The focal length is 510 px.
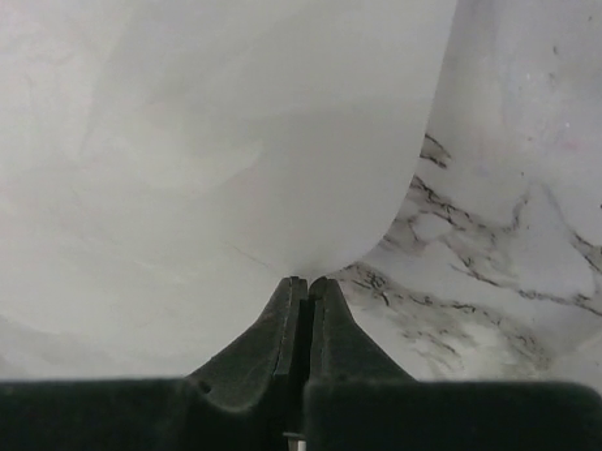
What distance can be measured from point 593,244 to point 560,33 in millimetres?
58

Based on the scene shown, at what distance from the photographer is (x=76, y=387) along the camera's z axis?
0.035m

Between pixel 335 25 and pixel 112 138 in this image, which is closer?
pixel 335 25

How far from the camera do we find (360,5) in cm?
11.7

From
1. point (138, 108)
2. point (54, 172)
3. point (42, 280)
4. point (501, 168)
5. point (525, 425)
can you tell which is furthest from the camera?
point (42, 280)

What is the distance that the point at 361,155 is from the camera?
138 millimetres

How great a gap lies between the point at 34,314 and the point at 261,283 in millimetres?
117

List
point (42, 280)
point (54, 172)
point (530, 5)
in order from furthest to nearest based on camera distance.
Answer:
point (42, 280), point (54, 172), point (530, 5)

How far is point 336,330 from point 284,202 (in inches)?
2.46

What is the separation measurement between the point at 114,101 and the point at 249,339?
0.092 meters

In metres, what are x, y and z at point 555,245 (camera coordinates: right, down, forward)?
(0.070, 0.006, 0.136)

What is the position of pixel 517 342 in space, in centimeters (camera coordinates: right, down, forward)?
(7.0, 3.7, 15.9)

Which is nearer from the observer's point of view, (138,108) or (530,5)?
(530,5)

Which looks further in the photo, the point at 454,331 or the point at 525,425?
the point at 454,331

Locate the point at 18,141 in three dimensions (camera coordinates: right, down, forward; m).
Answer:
(-0.093, -0.028, 0.173)

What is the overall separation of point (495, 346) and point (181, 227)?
11.1cm

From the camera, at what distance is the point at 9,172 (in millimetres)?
183

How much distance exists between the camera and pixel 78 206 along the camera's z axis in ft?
0.599

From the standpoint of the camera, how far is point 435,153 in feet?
0.431

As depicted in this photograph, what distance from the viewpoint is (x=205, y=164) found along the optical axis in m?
0.156

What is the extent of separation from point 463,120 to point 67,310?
18.0 cm

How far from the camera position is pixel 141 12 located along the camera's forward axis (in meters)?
0.134

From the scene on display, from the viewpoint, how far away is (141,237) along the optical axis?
0.597 feet
